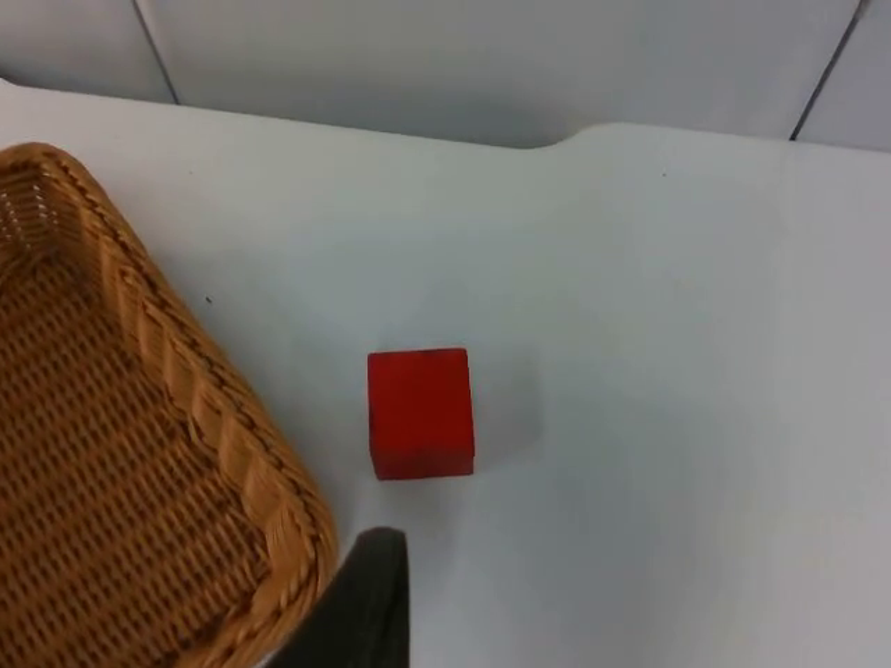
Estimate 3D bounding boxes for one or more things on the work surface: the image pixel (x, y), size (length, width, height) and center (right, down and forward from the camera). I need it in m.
- red cube: [421, 418], [0.052, 0.046, 0.049], [-0.011, 0.042, 0.410] m

